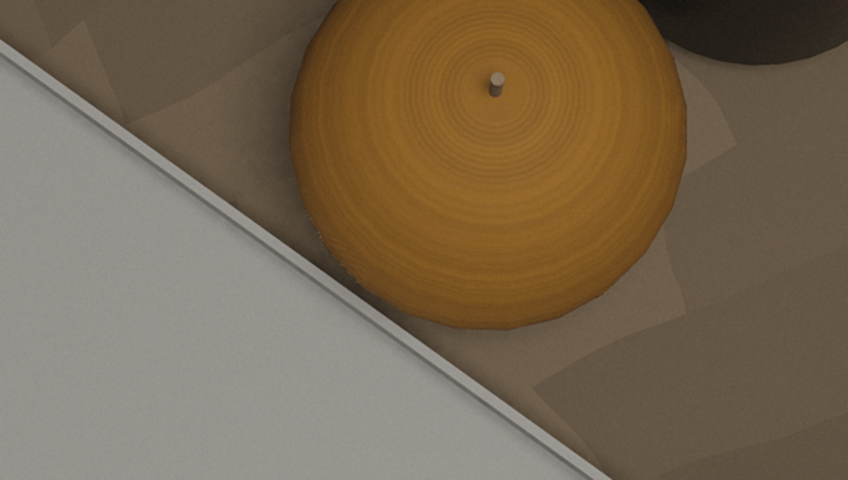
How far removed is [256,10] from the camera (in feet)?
1.42

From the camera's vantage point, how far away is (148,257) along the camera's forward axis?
422 millimetres

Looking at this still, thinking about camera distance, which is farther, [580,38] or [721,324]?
[721,324]

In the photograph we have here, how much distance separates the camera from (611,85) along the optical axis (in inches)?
14.06

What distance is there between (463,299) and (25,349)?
0.368ft

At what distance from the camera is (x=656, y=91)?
36.5 centimetres

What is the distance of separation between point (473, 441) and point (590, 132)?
93 millimetres

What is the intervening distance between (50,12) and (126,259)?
6.3 centimetres

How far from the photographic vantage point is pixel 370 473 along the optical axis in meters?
0.41

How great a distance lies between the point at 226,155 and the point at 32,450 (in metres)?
0.08

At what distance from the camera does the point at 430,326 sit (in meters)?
0.42

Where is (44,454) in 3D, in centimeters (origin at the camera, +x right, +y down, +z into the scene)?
(-8.6, 4.9, 41.5)

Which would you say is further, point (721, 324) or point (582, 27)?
point (721, 324)

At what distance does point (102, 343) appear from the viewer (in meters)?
0.42

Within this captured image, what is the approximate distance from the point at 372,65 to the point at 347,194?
0.03 metres

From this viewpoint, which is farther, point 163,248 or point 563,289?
point 163,248

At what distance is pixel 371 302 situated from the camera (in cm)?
42.4

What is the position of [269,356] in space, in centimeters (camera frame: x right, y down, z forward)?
(-3.5, 2.7, 41.9)

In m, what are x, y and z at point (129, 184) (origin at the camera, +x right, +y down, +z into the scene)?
(-0.068, -0.013, 0.424)

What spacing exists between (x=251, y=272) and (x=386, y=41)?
84 millimetres

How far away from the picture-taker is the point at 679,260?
0.42 m
